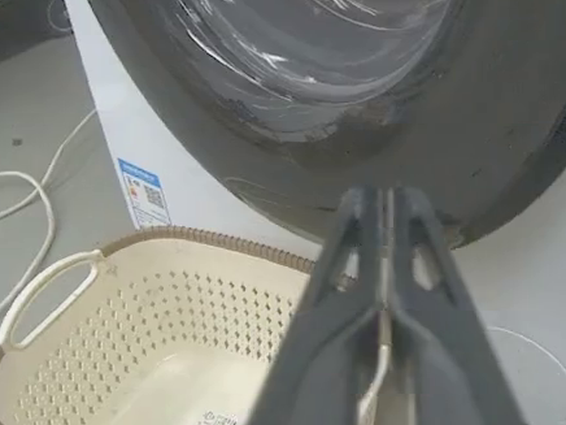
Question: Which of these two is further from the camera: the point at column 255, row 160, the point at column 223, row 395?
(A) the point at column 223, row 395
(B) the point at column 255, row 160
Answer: A

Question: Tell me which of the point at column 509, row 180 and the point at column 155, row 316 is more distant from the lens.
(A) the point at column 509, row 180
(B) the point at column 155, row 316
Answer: B

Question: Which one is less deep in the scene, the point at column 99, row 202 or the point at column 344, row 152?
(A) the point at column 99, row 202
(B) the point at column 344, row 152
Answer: B

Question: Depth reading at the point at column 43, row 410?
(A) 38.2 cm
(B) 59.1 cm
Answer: B

